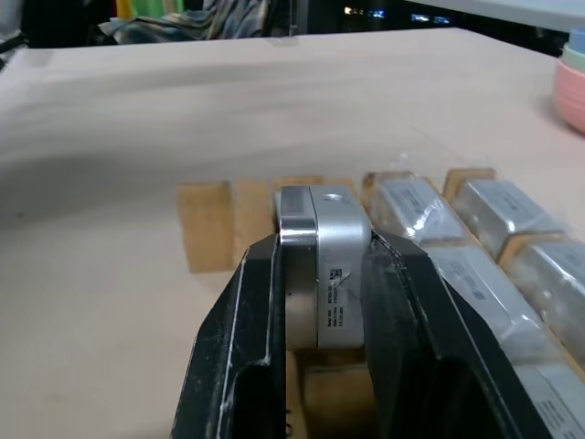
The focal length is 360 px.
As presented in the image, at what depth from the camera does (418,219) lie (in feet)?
0.447

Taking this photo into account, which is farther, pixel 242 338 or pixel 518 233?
pixel 518 233

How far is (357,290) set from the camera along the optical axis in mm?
94

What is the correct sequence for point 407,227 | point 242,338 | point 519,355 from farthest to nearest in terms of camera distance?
point 407,227 → point 519,355 → point 242,338

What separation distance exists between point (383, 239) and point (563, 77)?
13.56 inches

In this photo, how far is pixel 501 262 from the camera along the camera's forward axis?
0.137 meters

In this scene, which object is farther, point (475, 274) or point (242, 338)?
point (475, 274)

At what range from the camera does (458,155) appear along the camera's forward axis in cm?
29.3

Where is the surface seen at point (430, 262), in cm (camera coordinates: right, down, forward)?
(3.0, 0.9, 7.5)

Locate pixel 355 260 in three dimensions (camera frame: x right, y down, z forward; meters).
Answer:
(0.017, 0.010, 0.091)

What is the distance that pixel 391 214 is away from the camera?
14.5 centimetres

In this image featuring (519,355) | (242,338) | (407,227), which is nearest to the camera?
(242,338)

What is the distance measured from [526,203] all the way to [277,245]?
0.392 feet

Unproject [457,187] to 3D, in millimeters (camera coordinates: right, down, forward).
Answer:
(79, -15, 167)

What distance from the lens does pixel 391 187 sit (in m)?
0.155

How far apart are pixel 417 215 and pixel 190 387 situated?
0.109 metres

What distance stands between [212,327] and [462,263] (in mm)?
88

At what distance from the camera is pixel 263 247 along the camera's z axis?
0.083 metres

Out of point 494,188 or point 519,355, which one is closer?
point 519,355

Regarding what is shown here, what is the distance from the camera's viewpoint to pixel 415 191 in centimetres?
15.3

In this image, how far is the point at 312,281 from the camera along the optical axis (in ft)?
0.307

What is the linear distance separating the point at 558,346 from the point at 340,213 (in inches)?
2.83
